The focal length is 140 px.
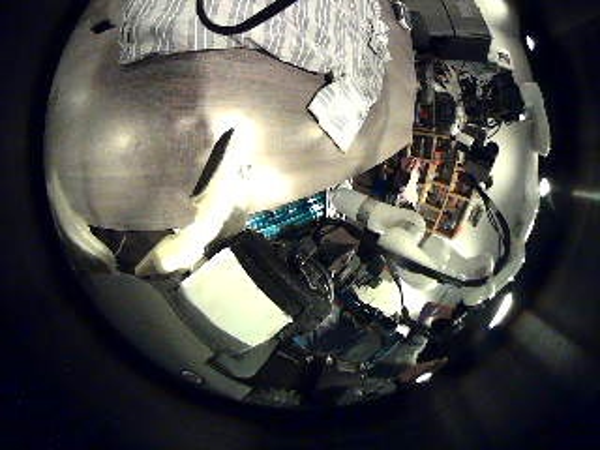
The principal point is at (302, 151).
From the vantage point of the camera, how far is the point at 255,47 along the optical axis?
0.186 meters

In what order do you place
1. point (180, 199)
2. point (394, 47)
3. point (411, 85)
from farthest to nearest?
point (411, 85)
point (394, 47)
point (180, 199)

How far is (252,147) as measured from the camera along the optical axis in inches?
8.99

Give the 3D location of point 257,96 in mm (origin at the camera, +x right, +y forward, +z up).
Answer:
(-72, 217, 90)

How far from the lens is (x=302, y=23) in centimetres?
21.6

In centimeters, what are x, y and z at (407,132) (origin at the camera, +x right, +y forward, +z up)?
(57.6, 65.9, 10.7)

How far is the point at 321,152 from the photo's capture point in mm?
318

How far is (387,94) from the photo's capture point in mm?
453

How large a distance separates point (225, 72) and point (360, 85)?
31.8 centimetres

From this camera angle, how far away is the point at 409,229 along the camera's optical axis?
10.47 inches

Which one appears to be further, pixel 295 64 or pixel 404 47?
pixel 404 47

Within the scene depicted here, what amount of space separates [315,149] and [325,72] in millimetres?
159

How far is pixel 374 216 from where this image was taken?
0.358m

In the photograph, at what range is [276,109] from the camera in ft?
0.787

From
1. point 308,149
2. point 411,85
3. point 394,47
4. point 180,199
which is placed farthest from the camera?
point 411,85

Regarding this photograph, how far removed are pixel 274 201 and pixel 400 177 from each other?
67.67 inches

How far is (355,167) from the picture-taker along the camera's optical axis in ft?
1.337

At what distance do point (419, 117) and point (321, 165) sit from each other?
7.307 ft

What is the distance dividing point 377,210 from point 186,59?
538mm

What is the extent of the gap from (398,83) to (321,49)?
0.470 metres

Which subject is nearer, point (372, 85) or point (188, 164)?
point (188, 164)

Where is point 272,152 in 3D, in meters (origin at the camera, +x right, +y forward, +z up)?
(-0.053, 0.251, -0.002)

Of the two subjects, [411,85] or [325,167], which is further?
[411,85]
